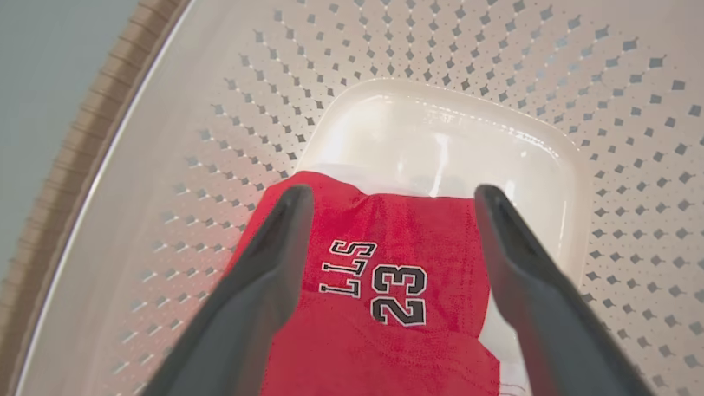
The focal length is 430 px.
**Question:** Can you tell me whether the point at (688, 343) or the point at (647, 196) is closer to the camera?
**Answer:** Going with the point at (688, 343).

**Question:** How far are the point at (87, 385) and the point at (688, 343) from each other?
**Answer:** 0.224 m

**Question:** From the viewpoint of this shot, is the point at (87, 385) under 0.1 m away? Yes or no?
**Answer:** no

**Question:** Next, the distance between the point at (647, 302) and the point at (82, 239).
**Answer:** About 0.222 m, straight-line.

**Question:** How far does the point at (82, 239) lie from the point of view of this shot?
**Answer:** Close to 0.157 m.

**Question:** i need the depth for the point at (647, 302)
**Answer:** The point at (647, 302) sits about 0.171 m away.

**Question:** Okay, the point at (58, 87) versus the point at (143, 33): which one's closer to the camera?
**Answer:** Should be the point at (143, 33).

